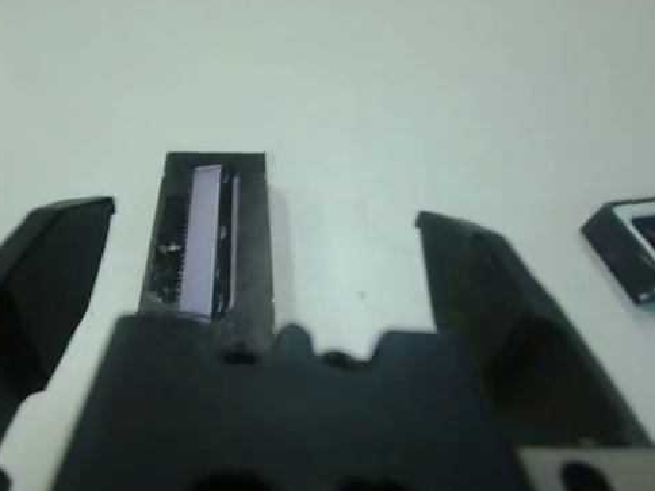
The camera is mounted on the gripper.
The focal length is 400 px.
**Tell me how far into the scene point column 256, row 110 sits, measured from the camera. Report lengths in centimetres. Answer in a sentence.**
The estimated depth of point column 256, row 110 from the camera is 28 cm.

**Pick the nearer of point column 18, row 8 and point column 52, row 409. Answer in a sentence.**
Between point column 18, row 8 and point column 52, row 409, the one closer to the camera is point column 52, row 409.

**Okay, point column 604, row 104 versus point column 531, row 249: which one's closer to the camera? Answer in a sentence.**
From the camera's viewpoint, the closer of point column 604, row 104 and point column 531, row 249 is point column 531, row 249.

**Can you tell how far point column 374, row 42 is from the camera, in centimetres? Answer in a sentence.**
The distance from the camera to point column 374, row 42 is 36 cm.

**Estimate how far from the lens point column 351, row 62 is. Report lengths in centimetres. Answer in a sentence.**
Point column 351, row 62 sits 33 cm from the camera.

